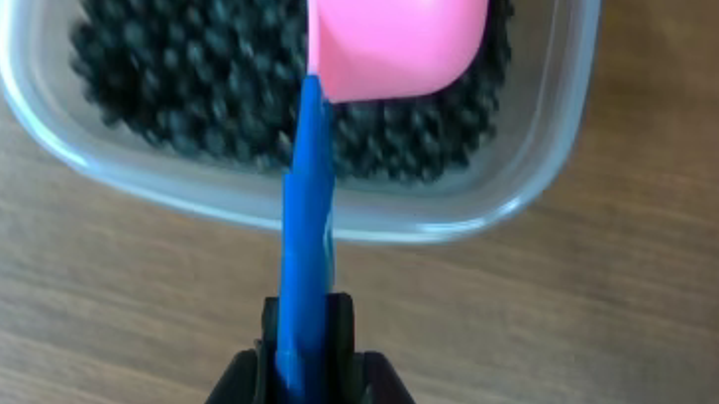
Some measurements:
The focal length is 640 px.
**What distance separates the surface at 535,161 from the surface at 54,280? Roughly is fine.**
18 centimetres

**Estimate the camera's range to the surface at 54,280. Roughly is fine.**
24 centimetres

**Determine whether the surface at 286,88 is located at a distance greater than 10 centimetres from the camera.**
yes

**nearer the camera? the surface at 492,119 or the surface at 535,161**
the surface at 535,161

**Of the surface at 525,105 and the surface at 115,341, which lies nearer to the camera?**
the surface at 525,105

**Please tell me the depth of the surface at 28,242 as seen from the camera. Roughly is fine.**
24 centimetres

